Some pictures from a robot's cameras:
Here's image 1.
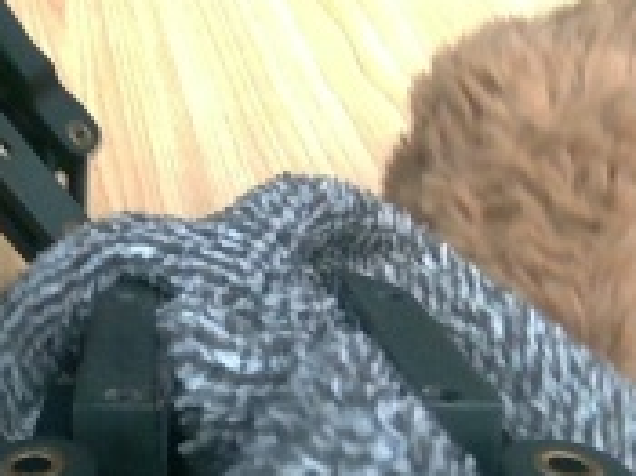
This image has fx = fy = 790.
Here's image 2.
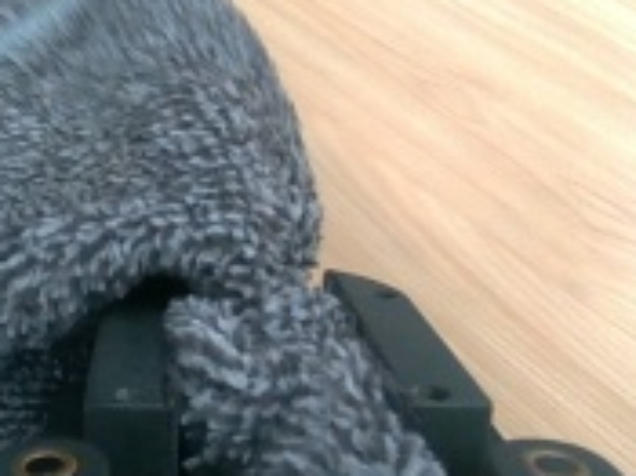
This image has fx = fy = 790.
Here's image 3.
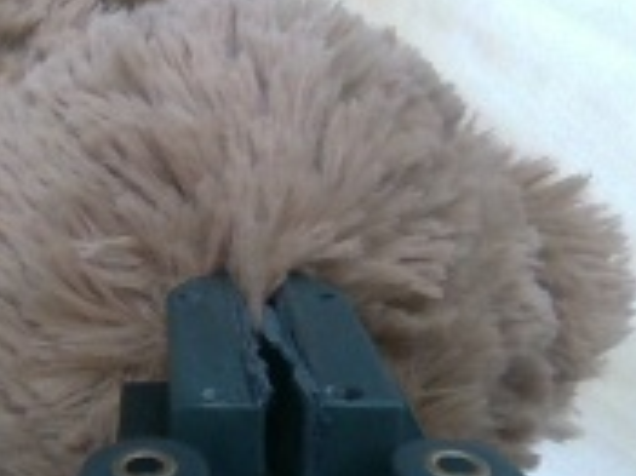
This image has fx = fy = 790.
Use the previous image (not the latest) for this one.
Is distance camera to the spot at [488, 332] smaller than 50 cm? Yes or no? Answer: yes
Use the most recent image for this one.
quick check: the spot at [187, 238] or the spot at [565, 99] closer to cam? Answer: the spot at [187, 238]
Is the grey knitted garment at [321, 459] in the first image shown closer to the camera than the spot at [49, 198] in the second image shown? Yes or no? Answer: yes
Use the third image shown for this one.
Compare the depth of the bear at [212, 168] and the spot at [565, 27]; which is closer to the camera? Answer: the bear at [212, 168]
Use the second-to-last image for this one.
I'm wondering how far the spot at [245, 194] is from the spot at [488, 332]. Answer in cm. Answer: about 20.0 cm
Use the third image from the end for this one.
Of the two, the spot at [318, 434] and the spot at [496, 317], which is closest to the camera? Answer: the spot at [318, 434]
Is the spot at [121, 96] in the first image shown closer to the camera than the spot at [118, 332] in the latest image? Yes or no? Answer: no
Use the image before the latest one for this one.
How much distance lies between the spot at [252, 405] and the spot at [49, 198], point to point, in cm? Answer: about 4.1 cm
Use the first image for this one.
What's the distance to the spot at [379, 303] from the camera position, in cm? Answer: about 9.7 cm
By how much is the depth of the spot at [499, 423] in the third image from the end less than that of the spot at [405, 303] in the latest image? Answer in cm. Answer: 3.3 cm
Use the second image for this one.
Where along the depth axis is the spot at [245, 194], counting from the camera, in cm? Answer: about 10.2 cm
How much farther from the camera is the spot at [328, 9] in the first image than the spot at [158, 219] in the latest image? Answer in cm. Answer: 22.4 cm
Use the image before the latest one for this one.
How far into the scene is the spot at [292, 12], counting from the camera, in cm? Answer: about 37.0 cm
